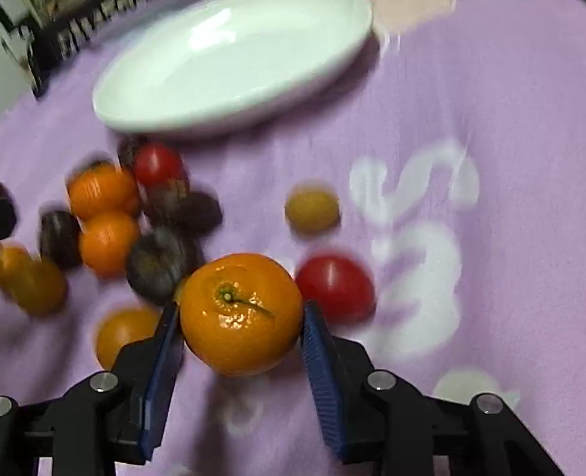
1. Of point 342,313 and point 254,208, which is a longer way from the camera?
point 254,208
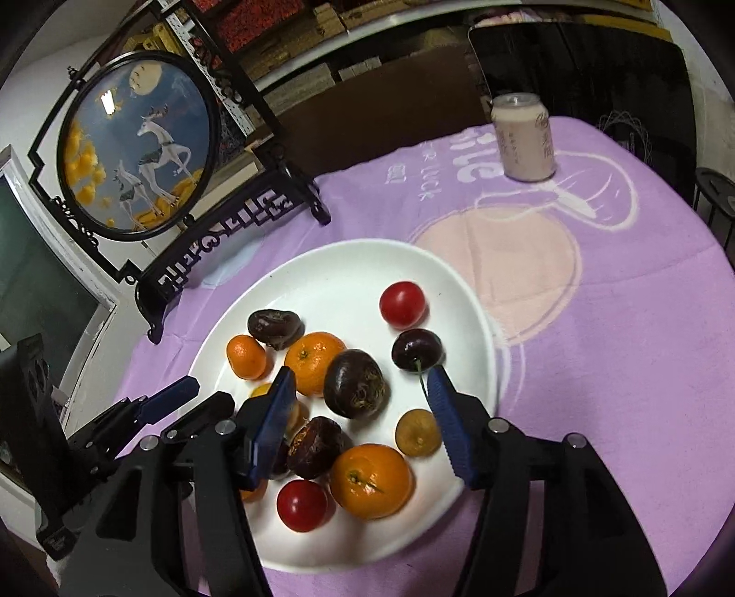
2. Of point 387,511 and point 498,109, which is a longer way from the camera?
point 498,109
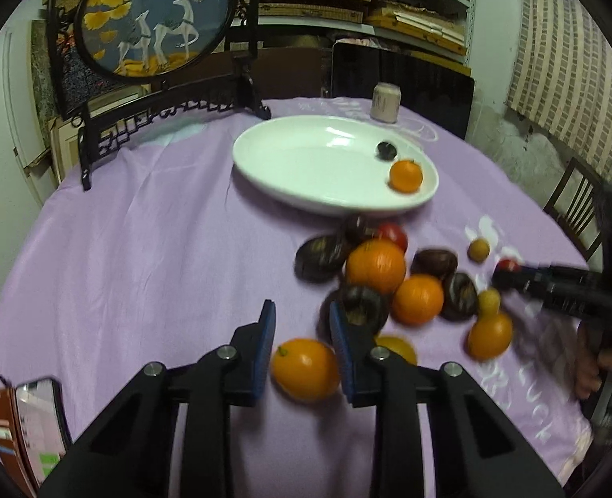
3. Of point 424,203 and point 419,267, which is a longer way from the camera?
point 424,203
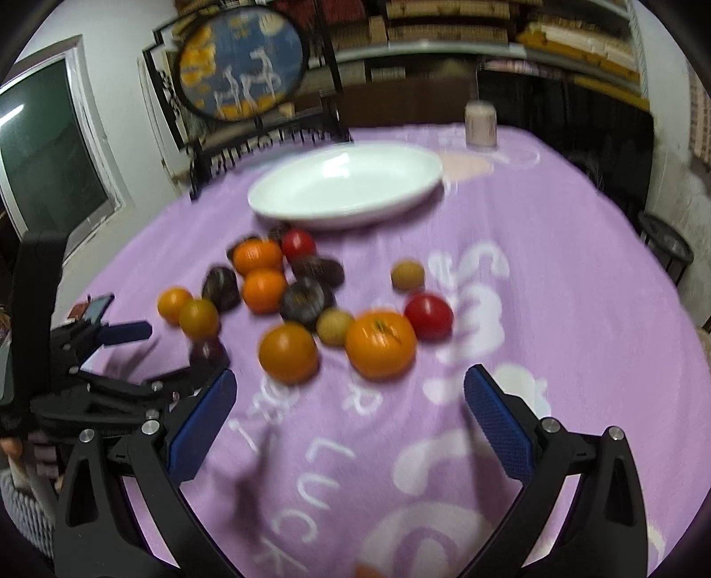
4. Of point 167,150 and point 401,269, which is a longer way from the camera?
point 167,150
